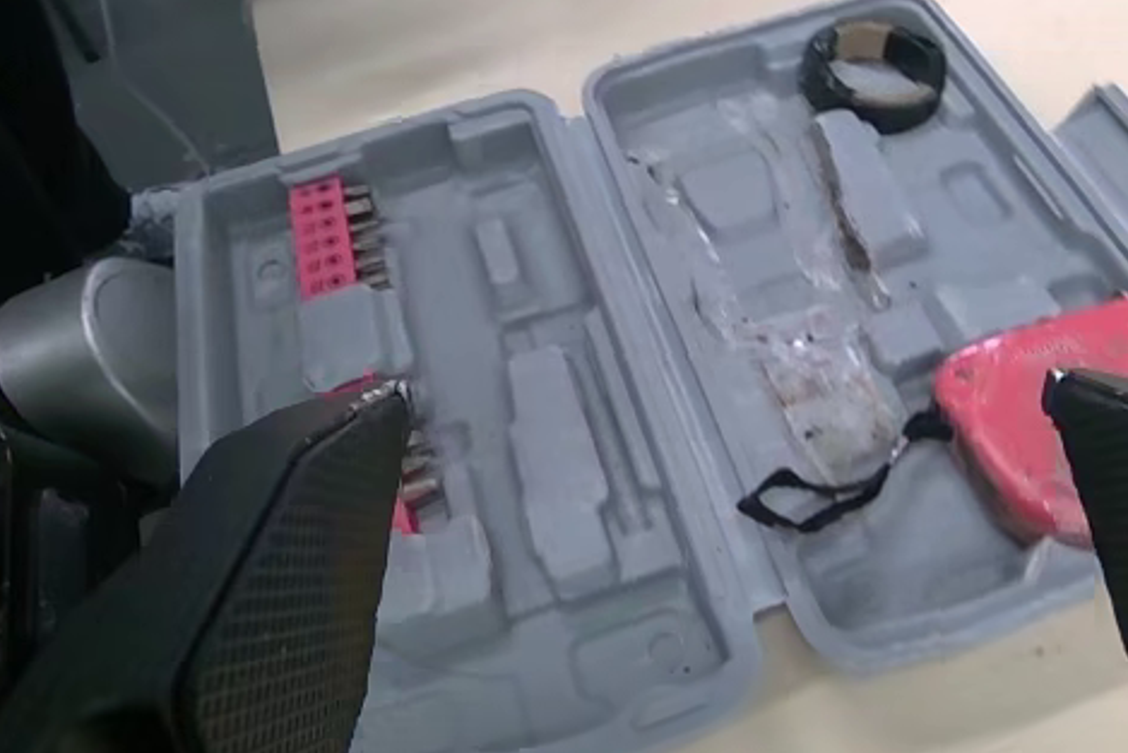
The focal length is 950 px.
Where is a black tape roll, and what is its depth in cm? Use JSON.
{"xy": [864, 39], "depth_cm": 31.1}
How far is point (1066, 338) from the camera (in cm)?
23.2
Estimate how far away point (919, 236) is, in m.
0.261
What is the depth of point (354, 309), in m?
0.256
